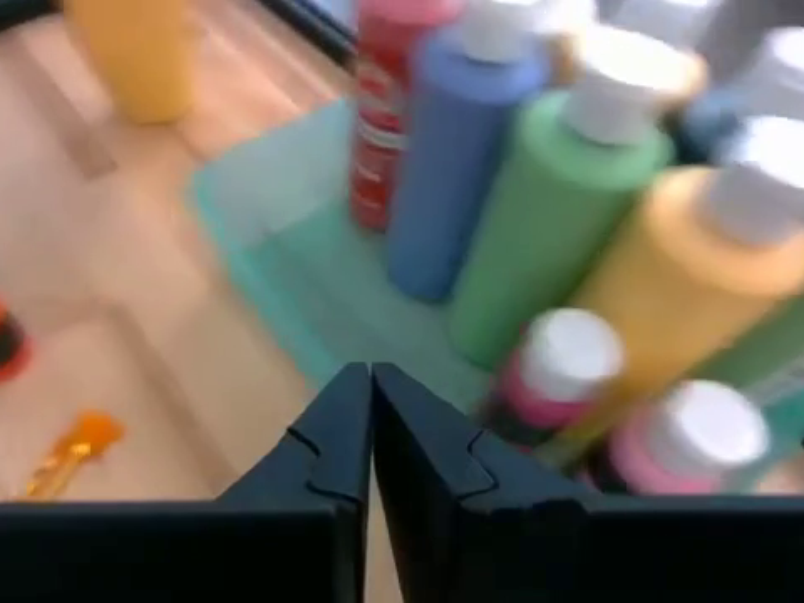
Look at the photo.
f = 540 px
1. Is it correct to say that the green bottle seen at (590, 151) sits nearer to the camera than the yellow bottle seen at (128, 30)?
Yes
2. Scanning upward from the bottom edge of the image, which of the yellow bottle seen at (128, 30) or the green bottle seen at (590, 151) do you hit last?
The yellow bottle
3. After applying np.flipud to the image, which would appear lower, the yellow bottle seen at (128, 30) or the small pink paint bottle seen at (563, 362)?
The yellow bottle
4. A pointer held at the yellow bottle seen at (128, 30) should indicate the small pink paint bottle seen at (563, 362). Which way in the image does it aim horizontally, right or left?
Right
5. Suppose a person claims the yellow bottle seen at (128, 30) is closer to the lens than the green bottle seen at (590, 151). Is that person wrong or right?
Wrong
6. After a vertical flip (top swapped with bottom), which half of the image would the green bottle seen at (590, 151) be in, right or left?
Right
